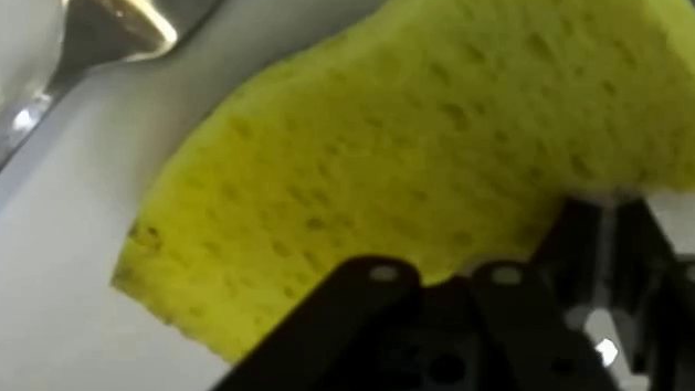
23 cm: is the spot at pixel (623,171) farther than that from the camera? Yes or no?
no
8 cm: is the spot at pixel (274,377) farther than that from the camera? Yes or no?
yes
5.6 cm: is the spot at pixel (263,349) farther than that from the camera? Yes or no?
yes
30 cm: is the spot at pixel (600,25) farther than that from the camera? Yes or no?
no
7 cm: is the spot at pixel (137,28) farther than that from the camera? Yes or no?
yes
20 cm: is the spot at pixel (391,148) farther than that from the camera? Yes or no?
no
